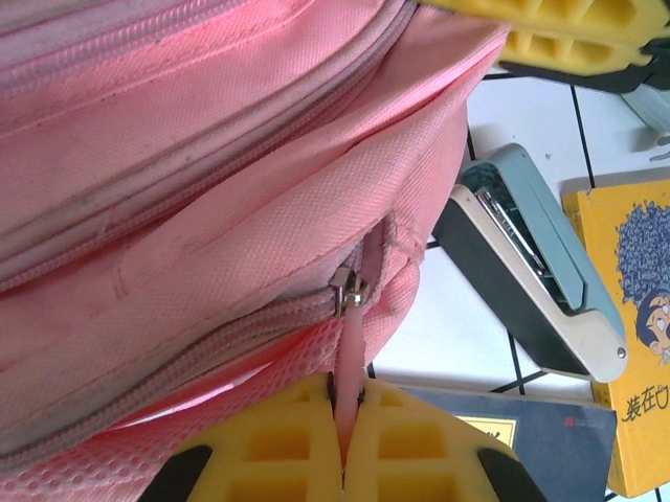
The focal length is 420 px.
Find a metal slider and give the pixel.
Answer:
[349,287]

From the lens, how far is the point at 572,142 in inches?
11.58

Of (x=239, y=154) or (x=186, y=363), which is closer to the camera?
(x=186, y=363)

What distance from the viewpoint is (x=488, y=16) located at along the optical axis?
109 millimetres

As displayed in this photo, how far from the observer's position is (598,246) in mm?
279

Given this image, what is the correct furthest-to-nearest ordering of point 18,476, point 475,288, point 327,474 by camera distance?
point 475,288
point 18,476
point 327,474

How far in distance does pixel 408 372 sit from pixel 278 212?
0.167 m

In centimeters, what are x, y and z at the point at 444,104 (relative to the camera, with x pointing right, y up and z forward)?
(3.1, 4.1, 11.4)

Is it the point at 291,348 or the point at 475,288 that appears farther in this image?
the point at 475,288

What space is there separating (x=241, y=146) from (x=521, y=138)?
0.711 ft

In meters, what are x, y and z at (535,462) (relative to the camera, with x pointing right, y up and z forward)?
(0.125, -0.130, 0.254)

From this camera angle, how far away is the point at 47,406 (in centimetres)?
10.1

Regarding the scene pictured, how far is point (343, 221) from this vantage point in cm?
10.8

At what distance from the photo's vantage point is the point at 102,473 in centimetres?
10.5

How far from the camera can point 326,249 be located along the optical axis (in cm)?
10.8

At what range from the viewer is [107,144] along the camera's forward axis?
135 mm

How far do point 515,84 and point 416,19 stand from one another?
18.5 cm
